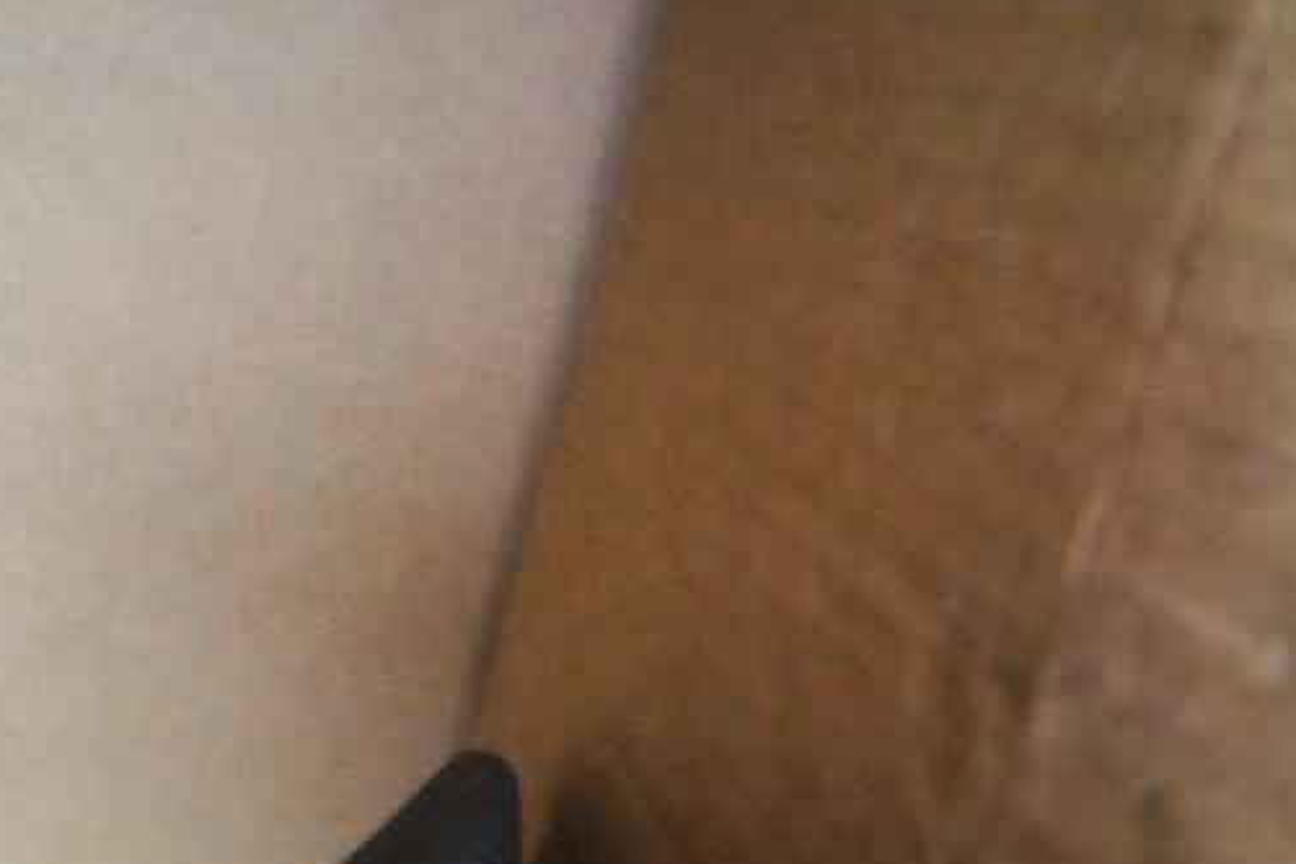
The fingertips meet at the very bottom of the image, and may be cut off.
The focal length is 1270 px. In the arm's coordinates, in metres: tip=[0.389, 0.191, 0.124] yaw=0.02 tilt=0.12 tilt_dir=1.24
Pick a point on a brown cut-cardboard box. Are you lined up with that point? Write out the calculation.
Brown cut-cardboard box: pixel (950, 570)
Going straight down, the gripper lands at: (740, 847)
Error right in the image: about 0.011 m
Error up in the image: about 0.039 m
Image right, in the arm's axes = (cos(yaw), sin(yaw)) = (cos(0.02), sin(0.02)) = (1.000, 0.020)
Image up, in the arm's axes = (-sin(yaw), cos(yaw)) = (-0.020, 1.000)
Move = error right * image right + error up * image up = 0.011 * (1.000, 0.020) + 0.039 * (-0.020, 1.000) = (0.010, 0.039) m
New position = tip + move = (0.389, 0.191) + (0.010, 0.039) = (0.399, 0.230) m
Distance to move = sqrt(0.010^2 + 0.039^2) = 0.040 m
Lined up (within 0.02 m)? 0.040 >= 0.02, so no
